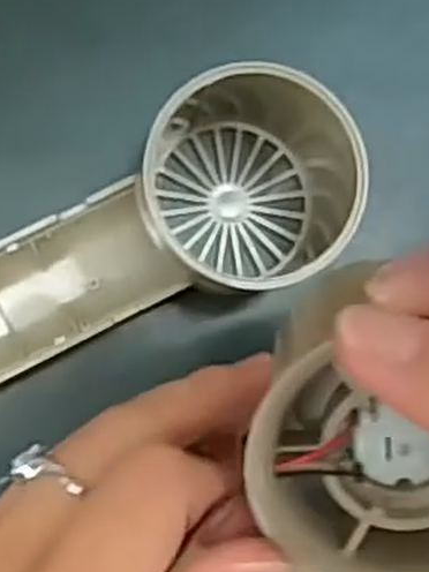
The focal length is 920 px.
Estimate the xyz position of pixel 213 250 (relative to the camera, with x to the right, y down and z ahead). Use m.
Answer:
(0.000, -0.011, 0.283)

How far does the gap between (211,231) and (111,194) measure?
4.1 centimetres

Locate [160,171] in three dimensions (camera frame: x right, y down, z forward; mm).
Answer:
(-16, -35, 281)

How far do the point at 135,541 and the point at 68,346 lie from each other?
9.4cm

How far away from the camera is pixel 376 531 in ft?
0.574

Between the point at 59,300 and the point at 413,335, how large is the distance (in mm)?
138

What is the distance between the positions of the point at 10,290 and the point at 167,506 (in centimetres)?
10.9

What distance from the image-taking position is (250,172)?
286mm

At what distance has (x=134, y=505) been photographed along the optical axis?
16.5 cm

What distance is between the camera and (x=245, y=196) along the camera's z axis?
28.5cm

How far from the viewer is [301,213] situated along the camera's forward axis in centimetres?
28.7

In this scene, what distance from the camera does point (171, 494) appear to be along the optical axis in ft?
0.541

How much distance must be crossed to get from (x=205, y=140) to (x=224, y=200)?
1.9 centimetres

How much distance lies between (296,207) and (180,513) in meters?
0.142

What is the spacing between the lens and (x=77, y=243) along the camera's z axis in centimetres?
25.6

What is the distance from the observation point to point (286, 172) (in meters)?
0.288

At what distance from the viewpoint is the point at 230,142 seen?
0.286m

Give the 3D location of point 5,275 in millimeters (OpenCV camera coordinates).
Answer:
(-58, -3, 252)
